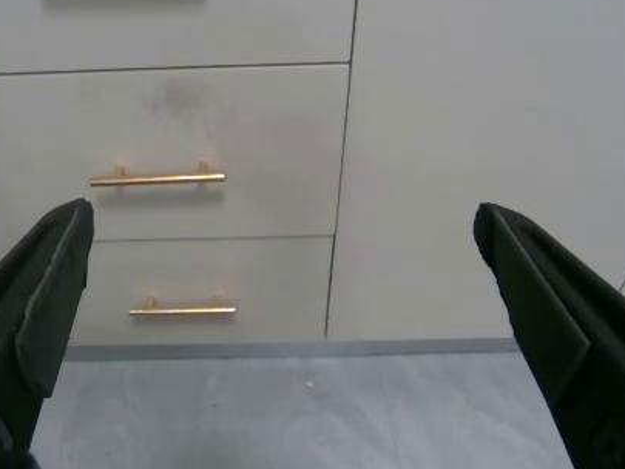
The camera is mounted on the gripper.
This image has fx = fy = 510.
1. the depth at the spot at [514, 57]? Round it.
0.52 meters
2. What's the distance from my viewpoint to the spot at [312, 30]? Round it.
0.48 meters
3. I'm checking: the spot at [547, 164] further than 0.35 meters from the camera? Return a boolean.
true
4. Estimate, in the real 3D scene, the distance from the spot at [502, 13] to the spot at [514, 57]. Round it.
0.05 meters
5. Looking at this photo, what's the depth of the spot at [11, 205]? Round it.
0.58 meters
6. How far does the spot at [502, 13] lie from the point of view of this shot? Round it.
0.49 meters
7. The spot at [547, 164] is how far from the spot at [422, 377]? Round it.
0.36 meters
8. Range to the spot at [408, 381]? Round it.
0.78 meters
